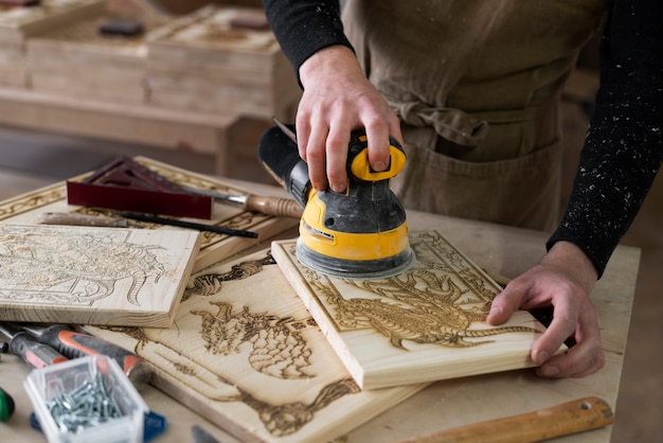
How far does the light wooden plank located at 414,317 lie from the point of view of this shot? 4.0 feet
In the actual world, the wood chisel located at 256,202 is how far from the light wooden plank located at 414,317? 1.2 feet
The light wooden plank located at 414,317 length? 0.8 feet
the orbital sander located at 347,213 vs the wood chisel located at 256,202, which is further away the wood chisel
